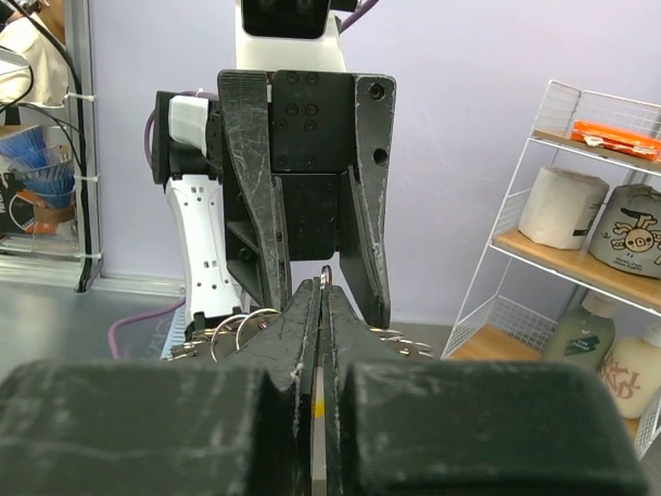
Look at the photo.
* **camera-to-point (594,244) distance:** 25.6 inches
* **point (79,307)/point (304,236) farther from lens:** point (79,307)
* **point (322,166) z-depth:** 8.7 inches
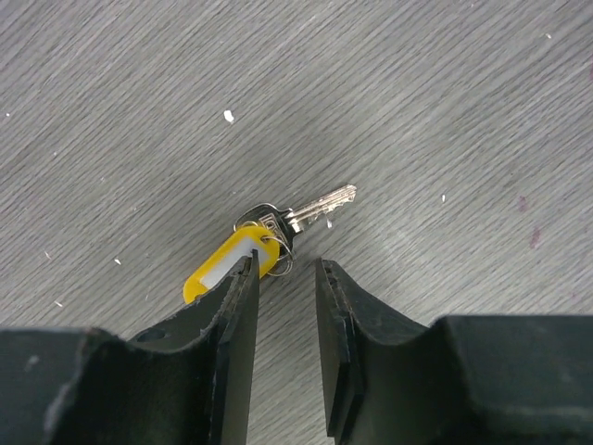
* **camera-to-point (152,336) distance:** 2.8 inches
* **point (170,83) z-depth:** 6.0 inches
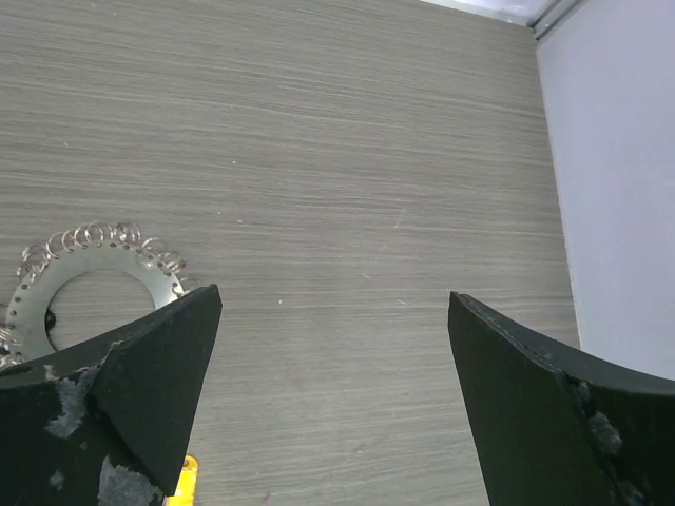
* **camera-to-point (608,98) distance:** 20.7 inches
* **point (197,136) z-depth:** 17.0 inches
